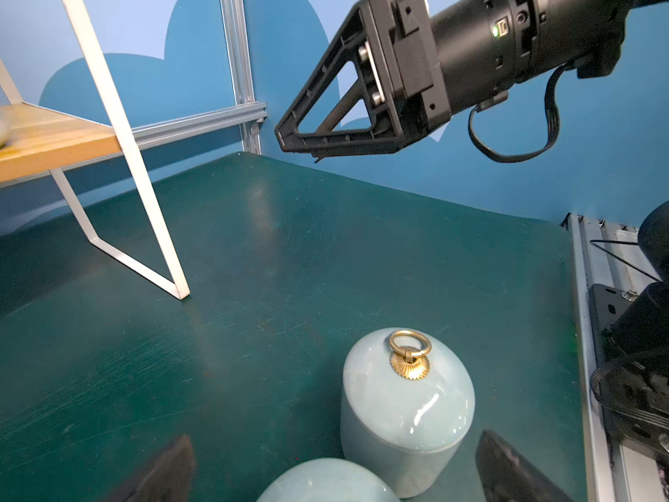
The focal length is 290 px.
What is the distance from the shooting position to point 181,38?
59.0cm

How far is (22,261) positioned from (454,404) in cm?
49.6

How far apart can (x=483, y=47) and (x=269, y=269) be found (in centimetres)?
28.2

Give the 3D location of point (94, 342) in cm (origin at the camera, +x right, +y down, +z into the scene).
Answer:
(-22.6, 8.1, 26.4)

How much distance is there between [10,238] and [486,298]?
2.037ft

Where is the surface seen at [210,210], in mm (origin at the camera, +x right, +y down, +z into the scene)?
(-200, -58, 467)

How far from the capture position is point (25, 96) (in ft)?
1.391

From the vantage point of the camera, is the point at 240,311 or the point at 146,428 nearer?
the point at 146,428

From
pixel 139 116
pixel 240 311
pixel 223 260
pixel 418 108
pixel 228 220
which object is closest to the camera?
pixel 418 108

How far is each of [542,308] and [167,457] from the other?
0.374m

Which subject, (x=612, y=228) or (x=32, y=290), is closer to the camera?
(x=32, y=290)

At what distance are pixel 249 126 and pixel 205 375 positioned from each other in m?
0.623

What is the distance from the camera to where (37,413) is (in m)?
0.211

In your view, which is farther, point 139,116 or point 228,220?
point 139,116

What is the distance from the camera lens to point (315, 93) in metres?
0.180

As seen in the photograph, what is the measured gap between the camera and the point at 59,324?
0.279m

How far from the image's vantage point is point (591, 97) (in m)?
0.436

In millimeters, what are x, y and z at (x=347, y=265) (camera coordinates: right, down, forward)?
(17, 20, 368)

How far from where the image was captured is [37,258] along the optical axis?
35.6 cm

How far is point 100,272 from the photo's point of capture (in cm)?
34.0

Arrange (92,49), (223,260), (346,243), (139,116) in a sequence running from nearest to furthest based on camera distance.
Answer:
(92,49)
(223,260)
(346,243)
(139,116)

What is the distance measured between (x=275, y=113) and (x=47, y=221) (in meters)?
0.480

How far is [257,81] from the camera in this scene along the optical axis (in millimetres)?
698
